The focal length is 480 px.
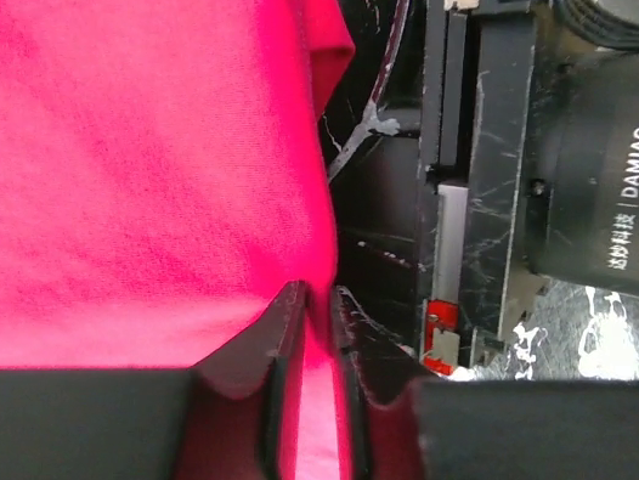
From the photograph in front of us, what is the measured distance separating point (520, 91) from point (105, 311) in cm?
14.8

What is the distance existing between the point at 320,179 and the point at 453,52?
0.054m

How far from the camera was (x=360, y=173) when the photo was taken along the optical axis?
0.143 metres

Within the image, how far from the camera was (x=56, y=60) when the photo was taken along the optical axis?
0.485ft

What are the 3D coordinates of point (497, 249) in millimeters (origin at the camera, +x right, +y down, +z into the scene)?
(38, 2, 101)

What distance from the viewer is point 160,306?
0.529 ft

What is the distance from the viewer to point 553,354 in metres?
0.227

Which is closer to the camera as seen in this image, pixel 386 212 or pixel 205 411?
pixel 205 411

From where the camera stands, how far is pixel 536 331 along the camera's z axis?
0.727 ft

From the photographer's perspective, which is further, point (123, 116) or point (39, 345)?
point (39, 345)

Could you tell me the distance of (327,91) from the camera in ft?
0.570

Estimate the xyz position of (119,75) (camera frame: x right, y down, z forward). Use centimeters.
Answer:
(-6.2, -5.1, 14.6)

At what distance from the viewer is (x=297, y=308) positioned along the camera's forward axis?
120 millimetres

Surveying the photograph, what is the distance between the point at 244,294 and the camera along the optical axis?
15.4 centimetres

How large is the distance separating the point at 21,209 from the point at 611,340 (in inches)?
10.20

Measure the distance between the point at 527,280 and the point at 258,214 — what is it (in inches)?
3.11

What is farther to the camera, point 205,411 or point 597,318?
point 597,318

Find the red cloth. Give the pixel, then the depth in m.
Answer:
(116, 157), 0.154 m
